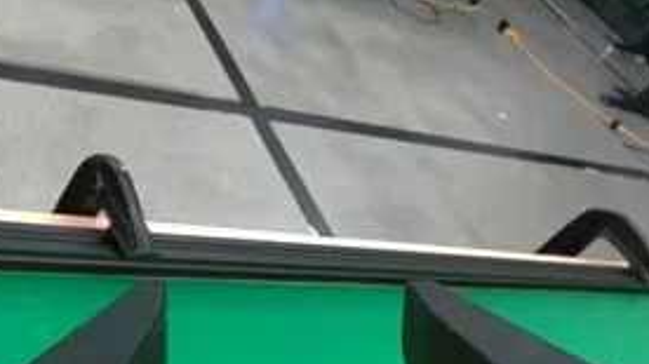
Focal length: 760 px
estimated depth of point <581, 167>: 12 feet
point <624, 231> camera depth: 3 feet
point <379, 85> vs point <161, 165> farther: point <379, 85>
